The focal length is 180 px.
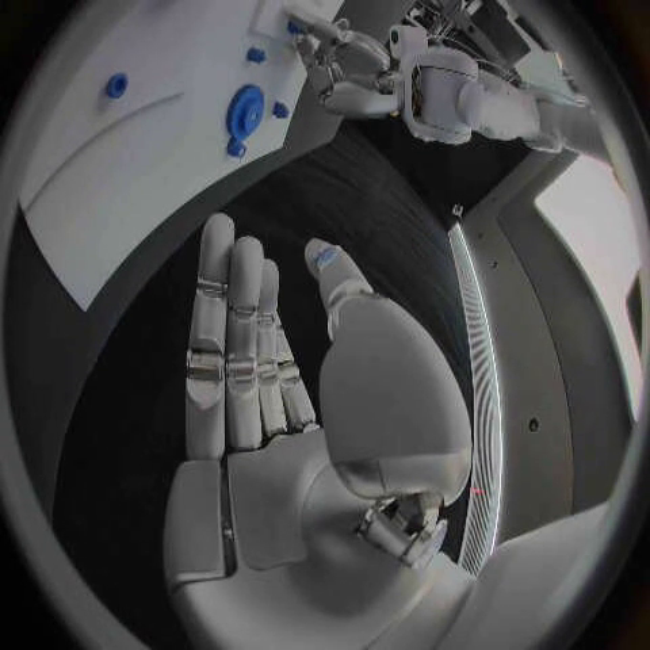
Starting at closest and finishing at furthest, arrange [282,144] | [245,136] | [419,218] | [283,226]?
[245,136] < [282,144] < [283,226] < [419,218]

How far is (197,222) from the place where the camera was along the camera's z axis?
22.1 centimetres

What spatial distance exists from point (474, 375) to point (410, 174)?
2275 mm

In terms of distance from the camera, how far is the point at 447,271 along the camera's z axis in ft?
5.699

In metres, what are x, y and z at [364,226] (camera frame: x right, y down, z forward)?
(0.315, -0.542, 1.173)

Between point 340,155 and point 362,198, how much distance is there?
0.493 meters

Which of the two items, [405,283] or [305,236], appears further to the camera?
[405,283]

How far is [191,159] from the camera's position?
0.456 ft

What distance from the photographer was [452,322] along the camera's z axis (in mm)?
1426

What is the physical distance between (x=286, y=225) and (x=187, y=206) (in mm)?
719

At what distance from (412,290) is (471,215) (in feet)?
6.444

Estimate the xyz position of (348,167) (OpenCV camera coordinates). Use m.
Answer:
(0.261, -1.126, 1.391)

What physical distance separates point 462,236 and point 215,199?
2.950 meters

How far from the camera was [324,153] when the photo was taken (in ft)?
4.212

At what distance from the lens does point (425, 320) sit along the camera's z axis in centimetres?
119.2

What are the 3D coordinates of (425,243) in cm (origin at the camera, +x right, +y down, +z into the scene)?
(111.2, -68.5, 165.0)

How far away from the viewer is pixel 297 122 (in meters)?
0.294

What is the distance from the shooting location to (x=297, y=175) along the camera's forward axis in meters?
1.023

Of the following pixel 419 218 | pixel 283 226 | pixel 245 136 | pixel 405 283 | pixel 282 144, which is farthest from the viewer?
pixel 419 218

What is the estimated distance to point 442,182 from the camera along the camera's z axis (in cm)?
195.8

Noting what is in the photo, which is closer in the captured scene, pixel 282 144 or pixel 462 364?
pixel 282 144

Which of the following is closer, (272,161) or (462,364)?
(272,161)

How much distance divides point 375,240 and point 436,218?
1.937 metres
